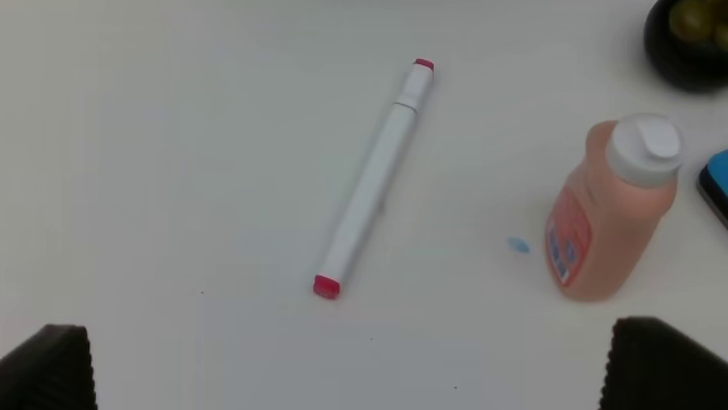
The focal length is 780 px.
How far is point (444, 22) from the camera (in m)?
0.467
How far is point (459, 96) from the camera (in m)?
0.435
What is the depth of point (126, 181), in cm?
40.4
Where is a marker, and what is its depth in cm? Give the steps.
Location: (376, 182)
Opposite edges: (361, 172), (389, 185)
Size in the image = √((389 - 361)² + (185 - 172)²) = 31 px
Actual size ≈ 1.6 cm
Depth = focal length · actual size / size in the image = 780 · 1.6 / 31 = 40.3 cm
